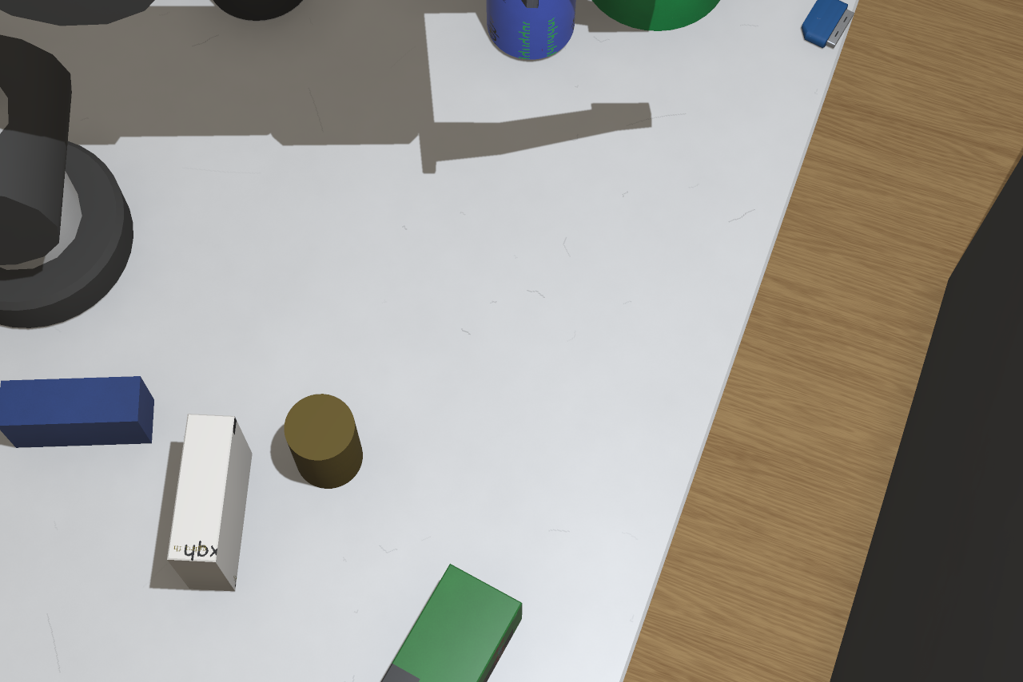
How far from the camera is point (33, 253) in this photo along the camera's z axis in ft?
3.01

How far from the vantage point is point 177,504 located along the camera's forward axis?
878 mm

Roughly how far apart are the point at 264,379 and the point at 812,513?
77.6 cm

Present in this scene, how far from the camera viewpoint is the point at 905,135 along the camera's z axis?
5.776 ft

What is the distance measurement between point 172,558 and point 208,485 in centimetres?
4.6

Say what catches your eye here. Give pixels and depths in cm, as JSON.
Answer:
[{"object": "block", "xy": [76, 411], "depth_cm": 93.0}, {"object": "box", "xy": [210, 503], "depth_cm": 87.8}]

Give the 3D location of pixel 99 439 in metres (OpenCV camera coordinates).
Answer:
(-0.251, 0.060, 0.954)

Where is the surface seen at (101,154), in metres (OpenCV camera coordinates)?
(-0.273, -0.124, 1.044)

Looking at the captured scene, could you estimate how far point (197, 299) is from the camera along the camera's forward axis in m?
1.00

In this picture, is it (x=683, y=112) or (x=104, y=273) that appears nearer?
(x=104, y=273)

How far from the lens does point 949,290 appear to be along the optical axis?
165.0 centimetres

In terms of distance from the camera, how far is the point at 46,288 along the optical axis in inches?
38.06

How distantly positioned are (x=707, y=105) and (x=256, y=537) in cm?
41.5

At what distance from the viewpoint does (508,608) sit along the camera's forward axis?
882mm

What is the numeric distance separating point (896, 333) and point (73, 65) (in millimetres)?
943

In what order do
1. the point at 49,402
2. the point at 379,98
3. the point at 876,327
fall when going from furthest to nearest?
the point at 876,327 → the point at 379,98 → the point at 49,402

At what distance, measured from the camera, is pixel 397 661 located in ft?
2.85

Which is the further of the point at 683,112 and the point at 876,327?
the point at 876,327
